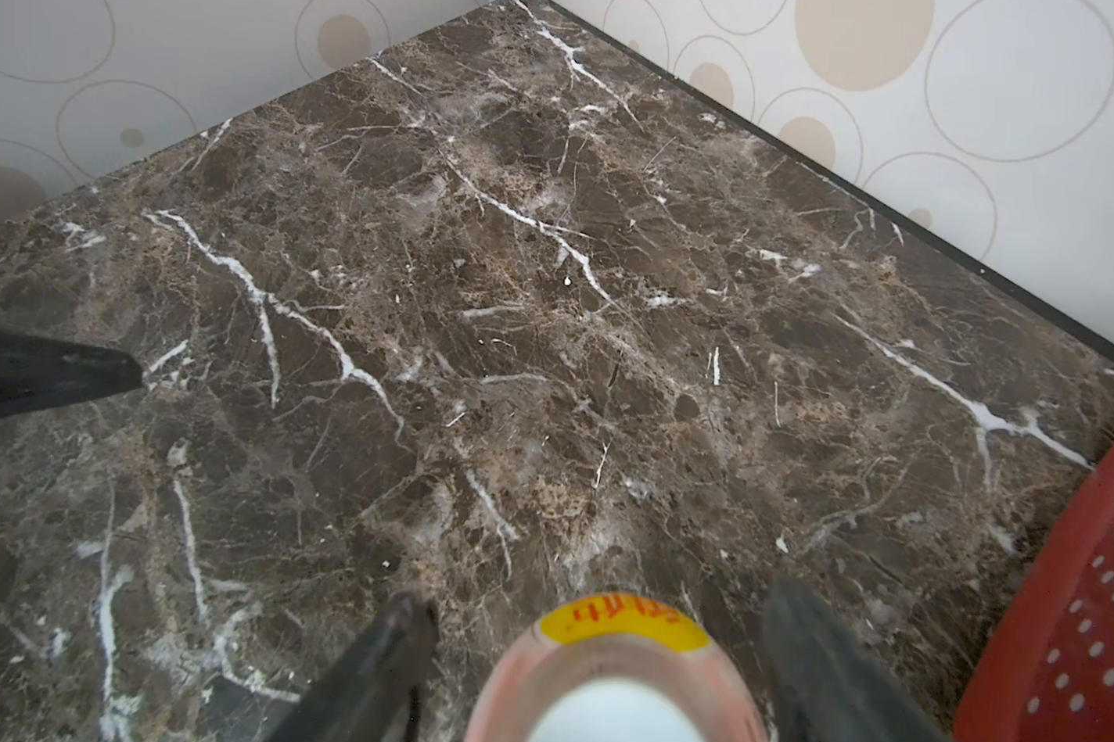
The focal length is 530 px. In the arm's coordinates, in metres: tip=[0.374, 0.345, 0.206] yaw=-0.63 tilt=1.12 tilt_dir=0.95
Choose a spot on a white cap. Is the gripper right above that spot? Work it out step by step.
White cap: at (618, 733)
Where the gripper would land: (608, 696)
Gap right in the image ≈ 0.002 m
Gap up in the image ≈ -0.016 m
Image right, in the arm's axes = (cos(yaw), sin(yaw)) = (cos(-0.63), sin(-0.63)) = (0.808, -0.589)
Image up, in the arm's axes = (-sin(yaw), cos(yaw)) = (0.589, 0.808)
Move = gap right · image right + gap up · image up = 0.002 · (0.808, -0.589) + (-0.016) · (0.589, 0.808) = (-0.008, -0.014) m
Target = tip + move = (0.374, 0.345) + (-0.008, -0.014) = (0.366, 0.331) m
Distance to move = √((-0.008)² + (-0.014)²) = 0.016 m
Lined up (within 0.02 m)? 0.016 < 0.02, so yes
